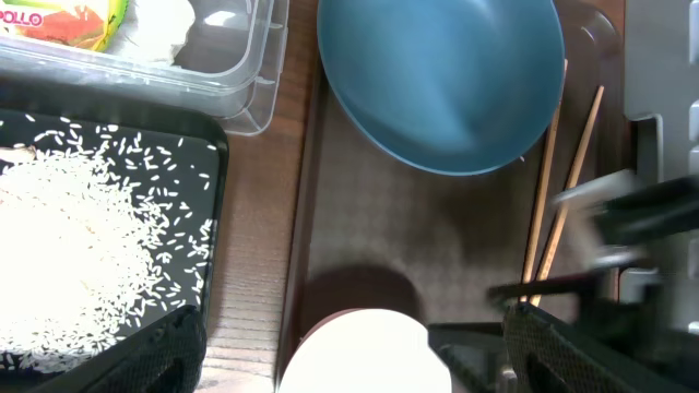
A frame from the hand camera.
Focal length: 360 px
**Question:** The surface at [335, 261] is how far from the camera?
**Answer:** roughly 27.9 centimetres

**Question:** Let me know the depth of the surface at [542, 181].
**Answer:** roughly 32.7 centimetres

**Question:** Depth of the surface at [616, 369] from the viewer?
**Answer:** roughly 6.4 centimetres

